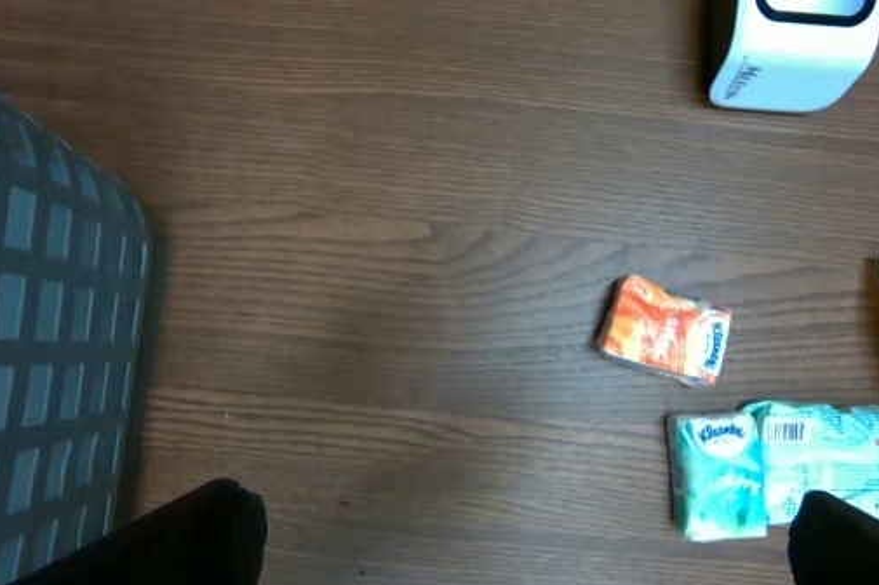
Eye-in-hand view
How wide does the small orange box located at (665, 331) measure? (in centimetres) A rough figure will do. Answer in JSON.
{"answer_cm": 5}
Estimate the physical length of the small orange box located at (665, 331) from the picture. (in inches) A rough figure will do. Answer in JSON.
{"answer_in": 3}
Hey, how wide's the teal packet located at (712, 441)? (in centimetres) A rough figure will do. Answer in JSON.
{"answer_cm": 6}
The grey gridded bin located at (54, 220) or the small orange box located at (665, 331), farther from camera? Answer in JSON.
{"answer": "small orange box"}
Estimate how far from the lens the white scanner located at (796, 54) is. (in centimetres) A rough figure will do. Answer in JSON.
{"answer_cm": 34}
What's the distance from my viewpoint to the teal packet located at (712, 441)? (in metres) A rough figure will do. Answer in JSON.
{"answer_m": 0.35}
